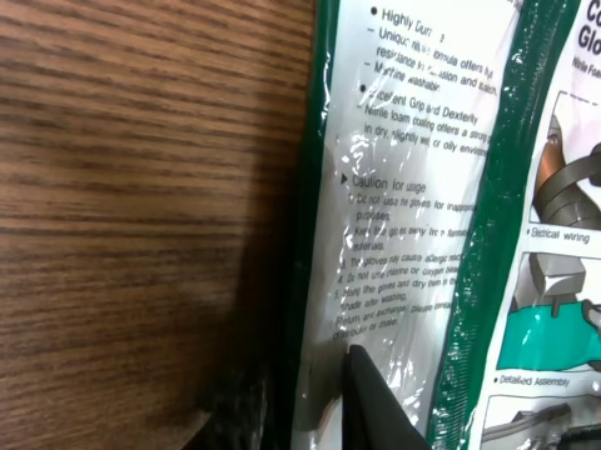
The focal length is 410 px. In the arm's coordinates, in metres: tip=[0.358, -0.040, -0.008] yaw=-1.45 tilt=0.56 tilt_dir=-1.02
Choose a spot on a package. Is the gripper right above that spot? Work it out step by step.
Package: at (411, 213)
Going straight down, the gripper lands at: (307, 369)
Gap right in the picture ≈ 0.028 m
Gap up in the picture ≈ 0.035 m
Picture right, in the arm's axes = (cos(yaw), sin(yaw)) = (cos(-1.45), sin(-1.45)) = (0.121, -0.993)
Picture up, in the arm's axes = (-sin(yaw), cos(yaw)) = (0.993, 0.121)
Move = gap right · picture right + gap up · picture up = 0.028 · (0.121, -0.993) + 0.035 · (0.993, 0.121) = (0.038, -0.024) m
Target = tip + move = (0.358, -0.040) + (0.038, -0.024) = (0.396, -0.064) m
Distance to move = √(0.038² + (-0.024)²) = 0.045 m
Lined up (within 0.02 m)? 0.045 ≥ 0.02, so no
